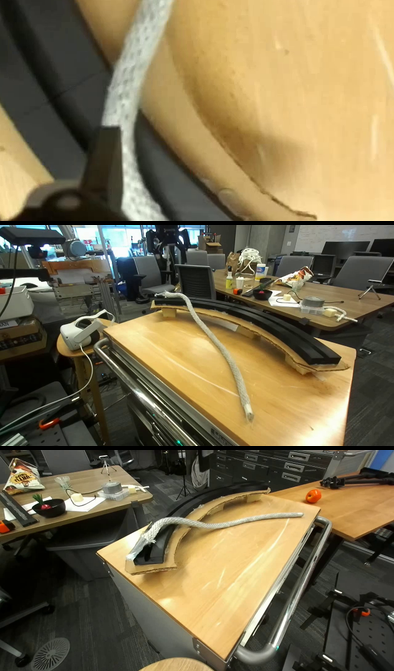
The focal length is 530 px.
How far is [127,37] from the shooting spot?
13.10 inches

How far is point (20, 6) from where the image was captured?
12.21 inches

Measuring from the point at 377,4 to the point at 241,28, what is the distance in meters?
0.098

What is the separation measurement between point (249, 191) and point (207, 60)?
0.101 metres

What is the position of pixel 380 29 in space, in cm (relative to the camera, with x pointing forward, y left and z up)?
(38.3, -13.1, 5.8)

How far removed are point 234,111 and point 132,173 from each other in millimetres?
104

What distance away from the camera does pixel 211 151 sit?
353 mm

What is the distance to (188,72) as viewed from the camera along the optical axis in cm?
38.7

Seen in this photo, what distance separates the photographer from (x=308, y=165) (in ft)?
1.310

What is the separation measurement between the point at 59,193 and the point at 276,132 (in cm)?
29.4

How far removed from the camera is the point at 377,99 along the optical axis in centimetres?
39.2

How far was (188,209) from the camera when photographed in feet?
1.083

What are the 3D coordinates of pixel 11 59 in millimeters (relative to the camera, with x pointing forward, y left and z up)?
(311, 110, 30)

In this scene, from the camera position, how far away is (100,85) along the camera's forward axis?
1.052 ft

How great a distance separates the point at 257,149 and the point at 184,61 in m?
0.086

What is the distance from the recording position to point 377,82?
1.279 ft

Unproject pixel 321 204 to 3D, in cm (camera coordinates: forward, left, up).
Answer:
(40.5, -9.5, -7.3)

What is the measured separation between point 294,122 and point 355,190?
7.3 centimetres
